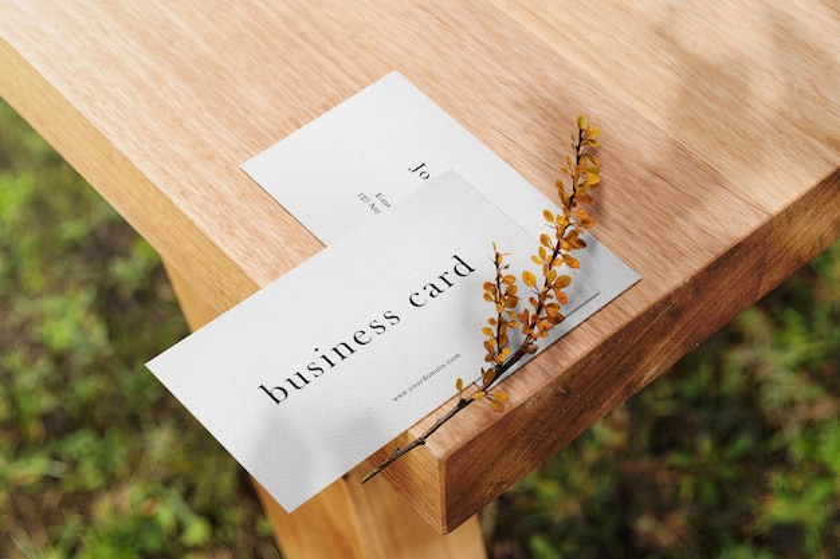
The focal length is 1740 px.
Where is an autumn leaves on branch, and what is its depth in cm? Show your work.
Location: (534, 283)
Edges: (362, 481), (596, 130)
Apparent size = sqrt((596 - 362)^2 + (481 - 130)^2) = 422 px
Real size ≈ 9.4 cm
Depth = focal length * real size / apparent size = 1740 * 9.4 / 422 = 38.8 cm
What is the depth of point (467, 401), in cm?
37.5
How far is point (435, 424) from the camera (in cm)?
37.4
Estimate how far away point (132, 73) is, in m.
0.446
